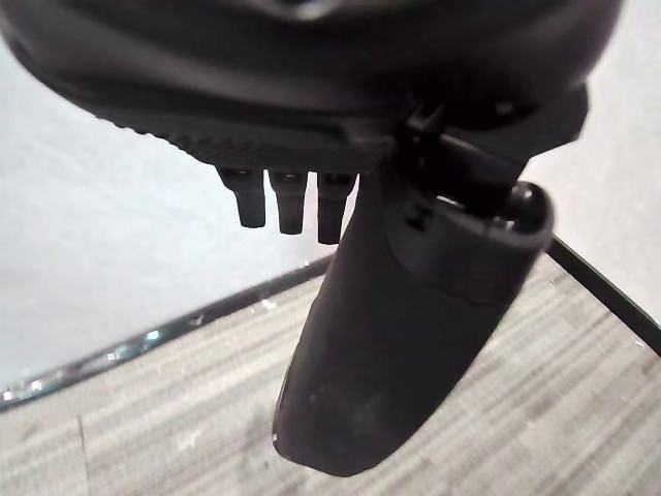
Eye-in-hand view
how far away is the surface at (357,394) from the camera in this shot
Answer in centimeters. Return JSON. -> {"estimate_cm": 9.4}
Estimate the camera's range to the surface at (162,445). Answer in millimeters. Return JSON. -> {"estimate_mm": 518}
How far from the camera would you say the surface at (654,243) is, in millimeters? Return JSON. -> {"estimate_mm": 648}
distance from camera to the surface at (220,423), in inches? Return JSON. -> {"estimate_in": 21.6}
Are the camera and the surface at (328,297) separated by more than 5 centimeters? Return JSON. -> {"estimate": true}
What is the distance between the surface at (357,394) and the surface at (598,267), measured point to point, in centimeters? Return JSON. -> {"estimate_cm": 93.8}
